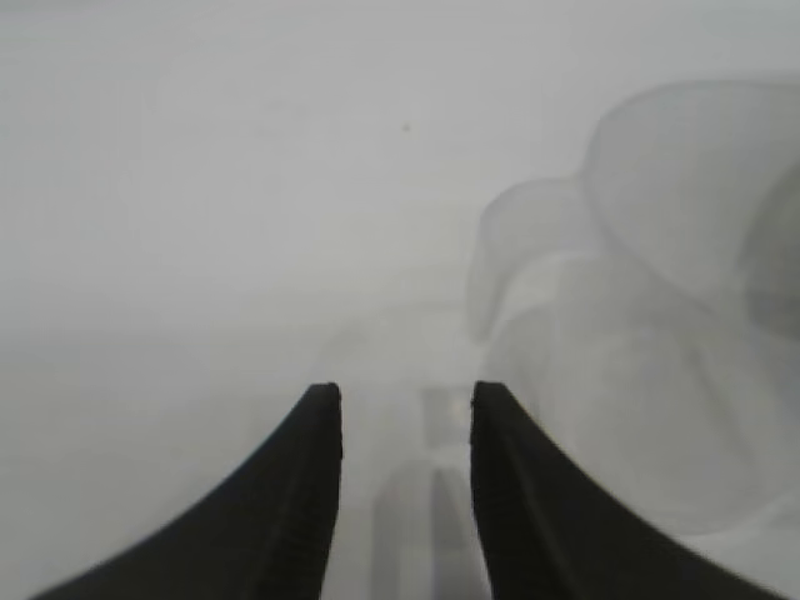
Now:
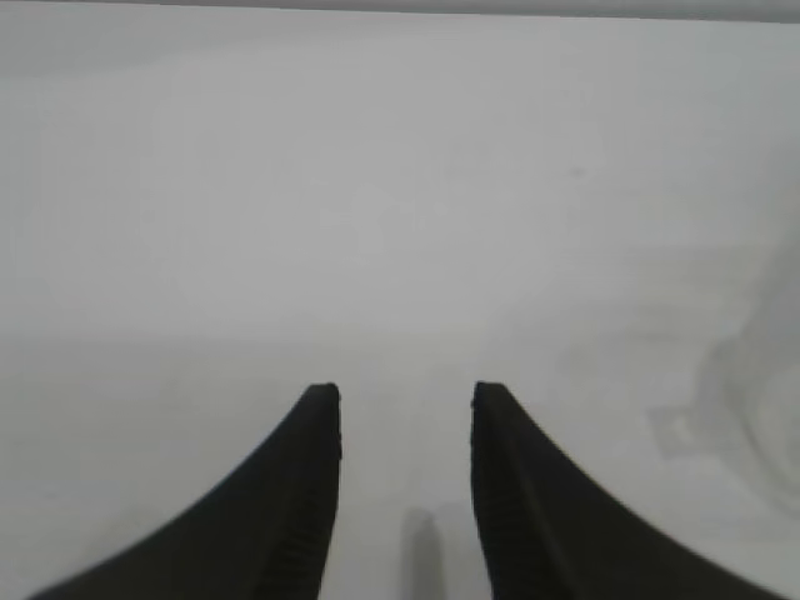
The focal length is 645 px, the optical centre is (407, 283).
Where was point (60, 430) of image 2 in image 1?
out of view
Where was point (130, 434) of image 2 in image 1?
out of view
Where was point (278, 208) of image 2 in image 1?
[53, 179]
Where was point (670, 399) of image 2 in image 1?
[459, 373]
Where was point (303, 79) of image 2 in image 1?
[120, 39]
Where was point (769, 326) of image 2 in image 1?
[588, 285]
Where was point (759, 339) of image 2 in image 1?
[574, 300]
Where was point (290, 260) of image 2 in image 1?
[51, 237]
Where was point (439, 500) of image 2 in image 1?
[154, 509]
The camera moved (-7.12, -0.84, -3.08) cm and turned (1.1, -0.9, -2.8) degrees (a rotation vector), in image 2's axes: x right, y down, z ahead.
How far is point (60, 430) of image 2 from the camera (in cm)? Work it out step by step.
Match in image 1: out of view, so can't triangulate
Depth ≈ 19.9 cm
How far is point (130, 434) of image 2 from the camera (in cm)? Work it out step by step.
Match in image 1: out of view, so can't triangulate
Depth ≈ 19.9 cm
